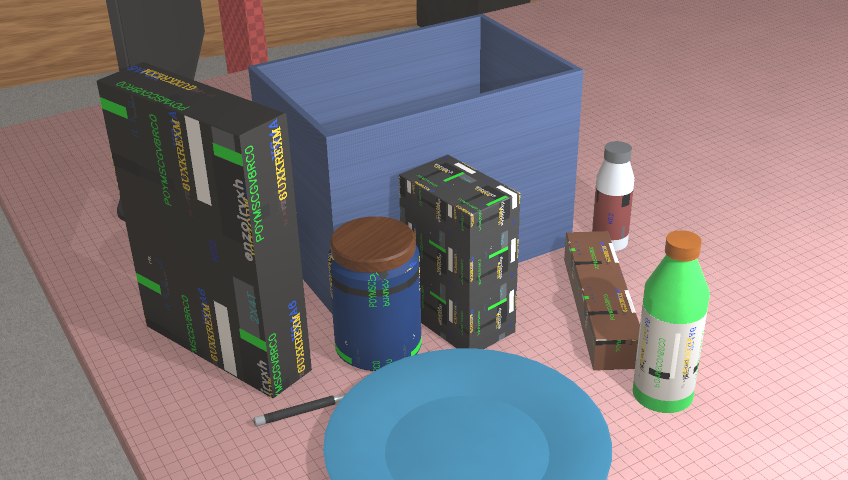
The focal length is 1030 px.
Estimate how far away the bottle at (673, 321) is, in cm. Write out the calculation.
Real span ≈ 5.6 cm
Opposite edges: (641, 317), (704, 326)
Span in pixels = √((704 - 641)² + (326 - 317)²) = 64 px
Depth = focal length × real span / span in pixels = 1030 × 5.6 / 64 = 90.1 cm
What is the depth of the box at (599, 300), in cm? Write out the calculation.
Real span ≈ 5.5 cm
Opposite edges: (576, 306), (628, 293)
Span in pixels = √((628 - 576)² + (306 - 293)²) = 54 px
Depth = focal length × real span / span in pixels = 1030 × 5.5 / 54 = 104.9 cm
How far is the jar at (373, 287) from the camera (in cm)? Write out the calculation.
Real span ≈ 15.0 cm
Opposite edges: (372, 216), (376, 369)
Span in pixels = √((376 - 372)² + (369 - 216)²) = 153 px
Depth = focal length × real span / span in pixels = 1030 × 15.0 / 153 = 101.0 cm
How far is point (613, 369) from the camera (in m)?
1.02
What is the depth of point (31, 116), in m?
3.57
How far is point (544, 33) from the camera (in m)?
1.78
